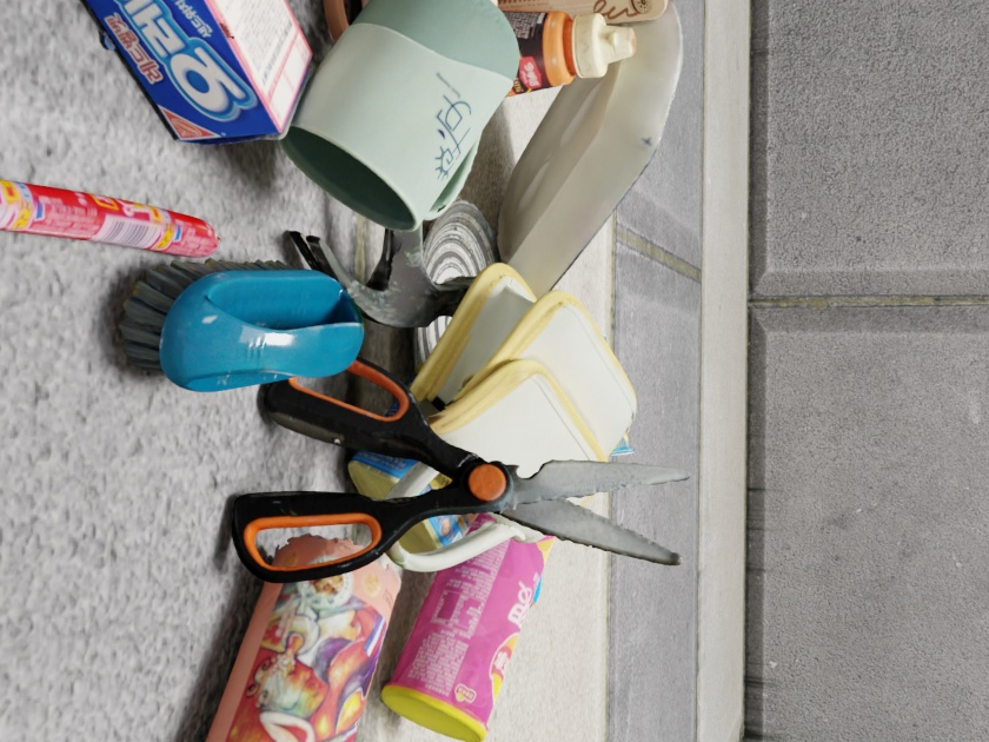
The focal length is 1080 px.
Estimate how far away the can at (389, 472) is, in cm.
67.7
